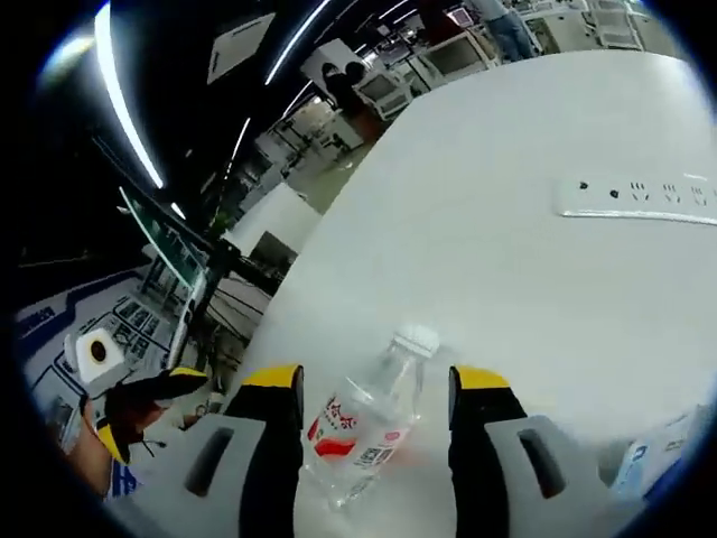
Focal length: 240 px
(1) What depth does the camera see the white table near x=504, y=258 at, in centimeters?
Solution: Looks like 17.4 cm.
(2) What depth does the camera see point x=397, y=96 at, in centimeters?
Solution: Looks like 212.2 cm.
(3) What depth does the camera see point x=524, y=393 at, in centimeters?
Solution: Looks like 10.7 cm.
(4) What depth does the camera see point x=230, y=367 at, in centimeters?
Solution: Looks like 228.6 cm.
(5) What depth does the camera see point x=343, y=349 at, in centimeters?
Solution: Looks like 24.0 cm.
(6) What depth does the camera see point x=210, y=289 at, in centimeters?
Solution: Looks like 37.4 cm.
